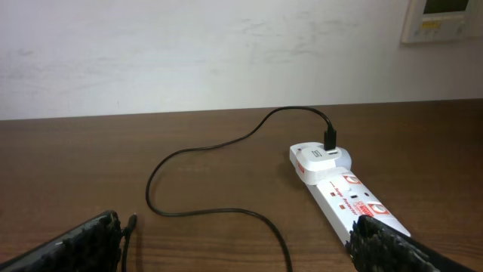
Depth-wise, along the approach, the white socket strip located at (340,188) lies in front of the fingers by 18cm.
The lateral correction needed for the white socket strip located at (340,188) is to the right.
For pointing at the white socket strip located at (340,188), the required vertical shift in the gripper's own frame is down.
